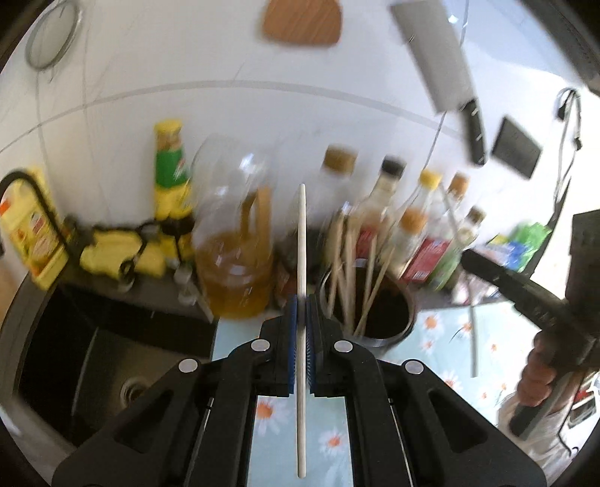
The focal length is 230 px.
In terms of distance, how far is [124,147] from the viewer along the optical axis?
27.9cm

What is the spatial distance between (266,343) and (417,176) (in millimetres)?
360

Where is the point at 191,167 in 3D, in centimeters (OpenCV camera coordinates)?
(-15.6, -11.2, 29.8)

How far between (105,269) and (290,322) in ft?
1.405

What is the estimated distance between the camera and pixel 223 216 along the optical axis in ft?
0.934

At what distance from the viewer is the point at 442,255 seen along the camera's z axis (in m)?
0.369

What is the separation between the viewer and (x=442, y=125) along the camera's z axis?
0.272m

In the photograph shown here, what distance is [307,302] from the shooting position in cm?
11.3

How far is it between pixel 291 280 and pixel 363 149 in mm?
212

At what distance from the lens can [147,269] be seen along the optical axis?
0.361 m

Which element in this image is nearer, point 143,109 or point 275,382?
point 275,382

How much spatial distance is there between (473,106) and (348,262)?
1.016 ft

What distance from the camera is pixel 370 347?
0.569ft

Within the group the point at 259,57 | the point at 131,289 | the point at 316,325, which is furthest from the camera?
the point at 131,289

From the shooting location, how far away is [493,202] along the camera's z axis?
1.180 feet

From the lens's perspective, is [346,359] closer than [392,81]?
Yes

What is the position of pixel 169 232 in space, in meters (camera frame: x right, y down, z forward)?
(-0.191, -0.018, 0.303)
